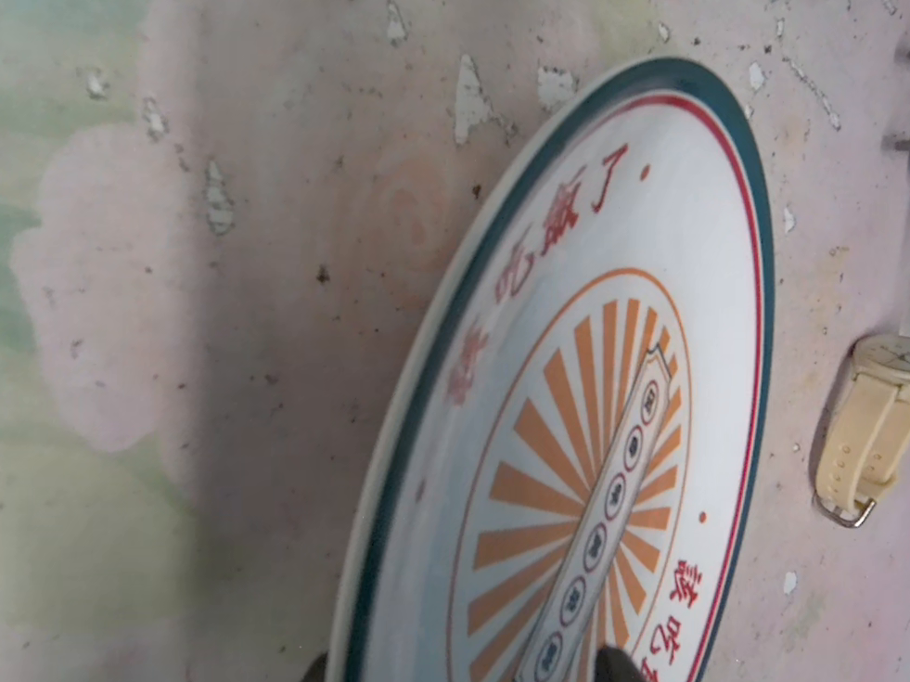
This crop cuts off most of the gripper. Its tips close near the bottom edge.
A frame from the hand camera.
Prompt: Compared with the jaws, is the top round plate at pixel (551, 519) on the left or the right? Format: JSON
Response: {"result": "right"}

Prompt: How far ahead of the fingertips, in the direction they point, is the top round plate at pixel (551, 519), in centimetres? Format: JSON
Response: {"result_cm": 3}

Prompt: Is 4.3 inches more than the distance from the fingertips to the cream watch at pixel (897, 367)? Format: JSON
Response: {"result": false}

